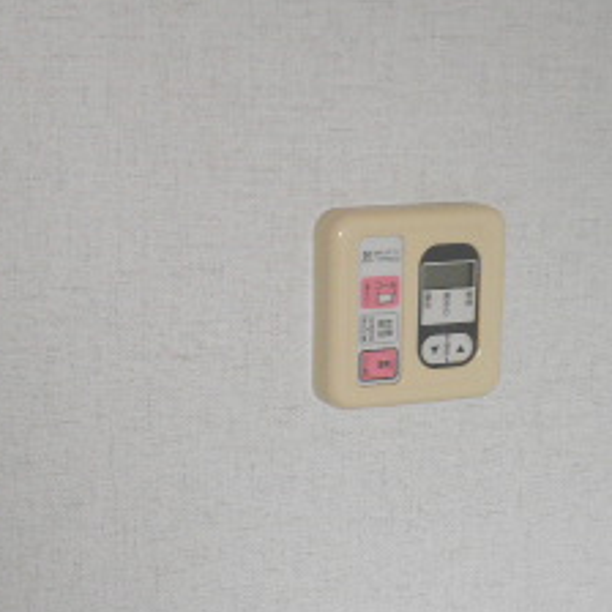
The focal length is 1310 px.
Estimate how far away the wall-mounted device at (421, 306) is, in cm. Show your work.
Edges: (408, 205), (408, 405)
Physical size ~ 12.2 cm
Size in pixels = 405 - 205 = 200 px
Depth = focal length * physical size / size in pixels = 1310 * 12.2 / 200 = 79.9 cm
